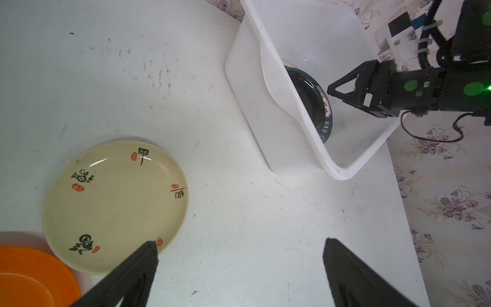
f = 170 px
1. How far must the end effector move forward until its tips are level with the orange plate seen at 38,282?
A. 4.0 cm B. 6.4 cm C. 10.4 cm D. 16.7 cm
A
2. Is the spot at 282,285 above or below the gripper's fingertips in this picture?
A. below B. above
A
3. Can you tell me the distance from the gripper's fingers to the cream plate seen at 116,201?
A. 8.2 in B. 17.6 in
A
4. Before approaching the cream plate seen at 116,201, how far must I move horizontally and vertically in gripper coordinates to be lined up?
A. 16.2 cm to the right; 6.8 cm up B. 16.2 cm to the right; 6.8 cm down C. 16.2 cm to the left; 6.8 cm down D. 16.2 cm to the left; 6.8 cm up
C
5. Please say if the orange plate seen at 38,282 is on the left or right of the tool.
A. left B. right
A
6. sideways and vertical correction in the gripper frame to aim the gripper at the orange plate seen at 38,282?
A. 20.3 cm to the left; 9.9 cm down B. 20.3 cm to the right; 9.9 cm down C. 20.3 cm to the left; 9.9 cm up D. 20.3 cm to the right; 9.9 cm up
A
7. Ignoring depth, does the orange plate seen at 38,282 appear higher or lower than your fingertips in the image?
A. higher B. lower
B
